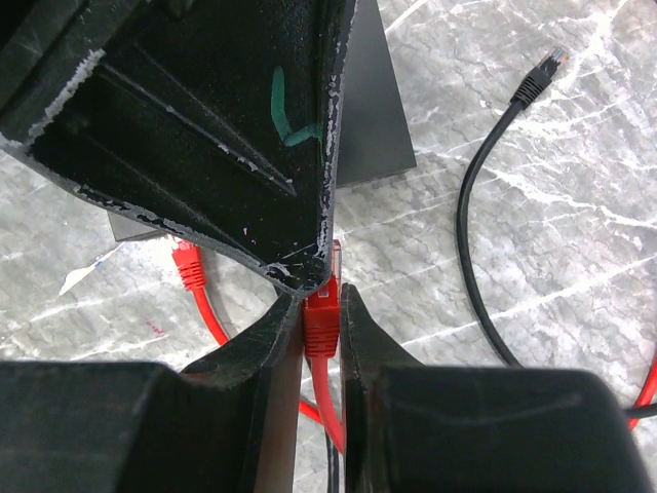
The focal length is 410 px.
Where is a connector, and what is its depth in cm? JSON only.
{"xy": [537, 81], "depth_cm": 23.2}
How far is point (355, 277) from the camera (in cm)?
23.6
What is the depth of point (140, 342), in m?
0.23
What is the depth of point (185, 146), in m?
0.09
